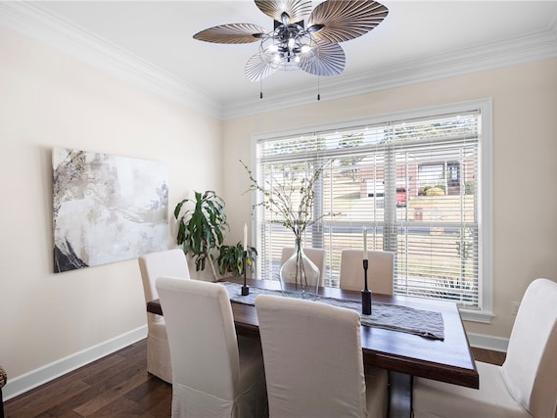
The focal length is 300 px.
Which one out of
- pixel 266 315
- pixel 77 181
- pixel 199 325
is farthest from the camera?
pixel 77 181

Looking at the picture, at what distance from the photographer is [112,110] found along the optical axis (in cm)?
279

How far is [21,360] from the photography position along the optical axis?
2.15 metres

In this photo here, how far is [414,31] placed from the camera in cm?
249

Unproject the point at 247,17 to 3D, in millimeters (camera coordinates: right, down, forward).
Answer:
(-243, -1482, 2296)

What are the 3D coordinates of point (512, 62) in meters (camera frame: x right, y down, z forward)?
(2.07, -1.30, 2.67)

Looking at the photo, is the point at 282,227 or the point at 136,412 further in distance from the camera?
the point at 282,227

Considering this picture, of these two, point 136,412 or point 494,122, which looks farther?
point 494,122

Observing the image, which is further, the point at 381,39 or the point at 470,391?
the point at 381,39

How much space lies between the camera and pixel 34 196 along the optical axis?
2230 mm

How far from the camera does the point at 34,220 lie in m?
2.23

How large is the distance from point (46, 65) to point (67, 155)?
2.30ft

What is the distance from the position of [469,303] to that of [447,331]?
1.68 m

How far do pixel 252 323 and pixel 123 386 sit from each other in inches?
55.1

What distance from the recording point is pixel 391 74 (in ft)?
10.2

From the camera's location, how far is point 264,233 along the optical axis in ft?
13.2

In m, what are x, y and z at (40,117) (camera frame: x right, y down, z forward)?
(-1.83, -0.70, 2.26)

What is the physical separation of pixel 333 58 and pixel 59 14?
2069 mm

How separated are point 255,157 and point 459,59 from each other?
2441 millimetres

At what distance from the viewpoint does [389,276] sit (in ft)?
7.81

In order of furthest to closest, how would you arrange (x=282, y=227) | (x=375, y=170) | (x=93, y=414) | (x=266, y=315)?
(x=282, y=227) > (x=375, y=170) > (x=93, y=414) > (x=266, y=315)

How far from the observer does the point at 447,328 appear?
5.14 ft

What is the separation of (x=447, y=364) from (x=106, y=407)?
2131 mm
